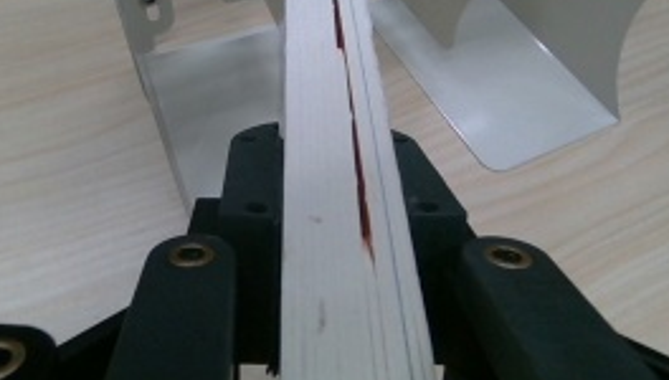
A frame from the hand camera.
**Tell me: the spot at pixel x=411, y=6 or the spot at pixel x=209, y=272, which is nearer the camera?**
spot at pixel x=209, y=272

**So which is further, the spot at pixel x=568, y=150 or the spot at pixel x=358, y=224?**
spot at pixel x=568, y=150

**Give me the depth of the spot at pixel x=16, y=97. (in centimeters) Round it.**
27

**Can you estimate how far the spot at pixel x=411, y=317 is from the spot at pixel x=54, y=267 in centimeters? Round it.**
21

